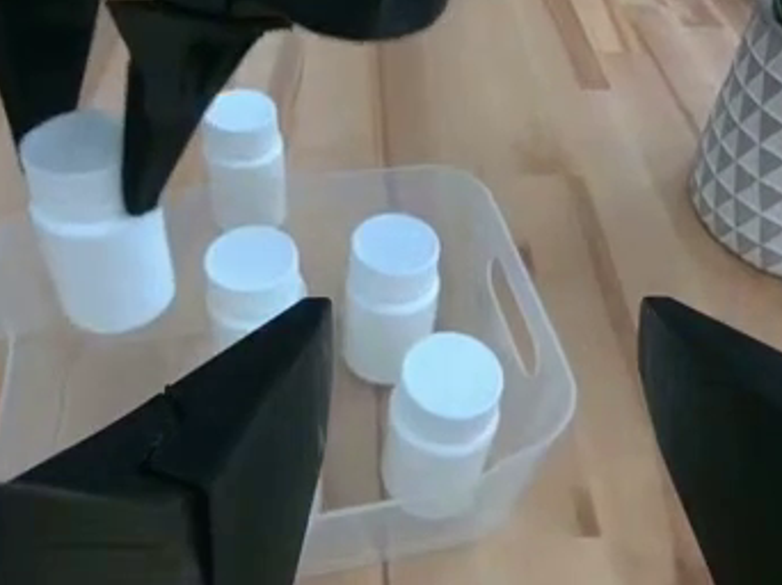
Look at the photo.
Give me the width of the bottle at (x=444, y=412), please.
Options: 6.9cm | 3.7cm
3.7cm
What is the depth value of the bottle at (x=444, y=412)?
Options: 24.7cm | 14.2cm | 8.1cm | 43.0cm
24.7cm
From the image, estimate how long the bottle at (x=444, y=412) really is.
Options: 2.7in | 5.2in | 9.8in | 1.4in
2.7in
